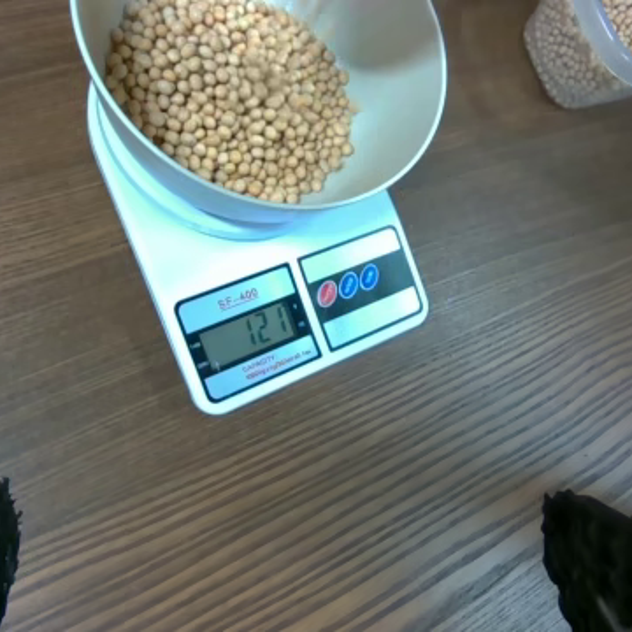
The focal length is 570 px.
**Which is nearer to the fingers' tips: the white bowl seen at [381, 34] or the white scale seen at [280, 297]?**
the white scale

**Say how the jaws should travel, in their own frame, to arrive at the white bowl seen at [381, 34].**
4.6 cm right, 7.5 cm up and 26.0 cm forward

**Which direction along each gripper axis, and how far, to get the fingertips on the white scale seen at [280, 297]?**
0.8 cm left, 5.4 cm down and 21.1 cm forward

